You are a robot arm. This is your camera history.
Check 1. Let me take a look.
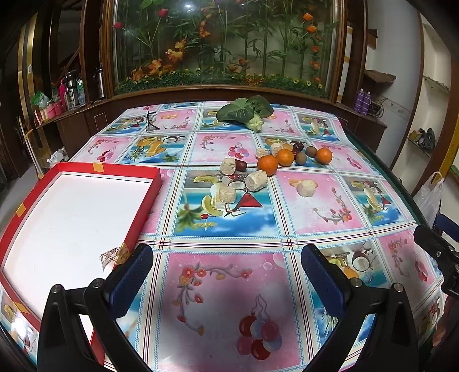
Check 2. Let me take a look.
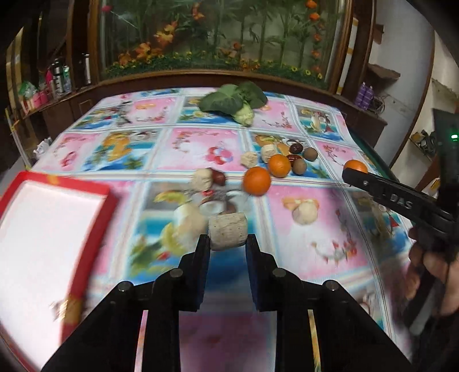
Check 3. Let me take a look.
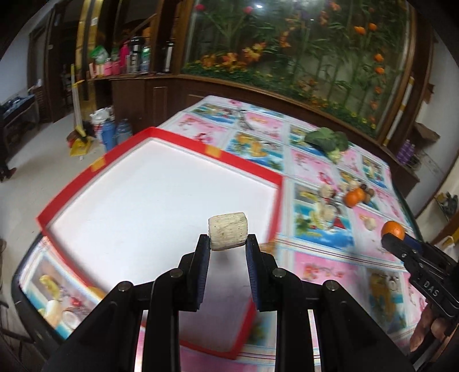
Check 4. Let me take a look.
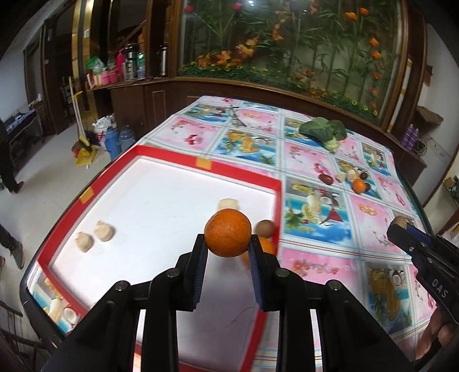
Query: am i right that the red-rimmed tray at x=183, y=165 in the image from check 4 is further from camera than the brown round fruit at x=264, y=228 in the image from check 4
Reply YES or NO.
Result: YES
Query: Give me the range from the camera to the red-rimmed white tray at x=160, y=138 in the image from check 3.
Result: 29.2 cm
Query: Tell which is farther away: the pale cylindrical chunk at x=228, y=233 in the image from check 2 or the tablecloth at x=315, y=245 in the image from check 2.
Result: the tablecloth
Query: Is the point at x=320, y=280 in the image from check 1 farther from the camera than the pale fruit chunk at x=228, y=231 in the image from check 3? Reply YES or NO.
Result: NO
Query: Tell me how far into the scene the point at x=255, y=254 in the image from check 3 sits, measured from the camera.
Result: 9.4 cm
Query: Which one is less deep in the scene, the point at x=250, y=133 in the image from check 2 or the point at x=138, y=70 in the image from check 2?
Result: the point at x=250, y=133 in the image from check 2
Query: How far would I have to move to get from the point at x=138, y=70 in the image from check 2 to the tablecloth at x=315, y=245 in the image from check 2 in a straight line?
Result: 127.5 cm
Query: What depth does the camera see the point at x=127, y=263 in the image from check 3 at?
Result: 14.4 cm
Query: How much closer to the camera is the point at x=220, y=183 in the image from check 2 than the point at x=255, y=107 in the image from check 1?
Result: 19.0 cm
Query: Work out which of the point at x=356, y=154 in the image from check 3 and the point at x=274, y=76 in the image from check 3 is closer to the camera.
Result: the point at x=356, y=154 in the image from check 3
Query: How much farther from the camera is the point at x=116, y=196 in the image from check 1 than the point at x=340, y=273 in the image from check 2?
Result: 7.3 cm
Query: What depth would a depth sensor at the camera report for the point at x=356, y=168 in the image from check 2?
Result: 15.8 cm
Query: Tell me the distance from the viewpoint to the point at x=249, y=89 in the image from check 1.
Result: 100.4 cm
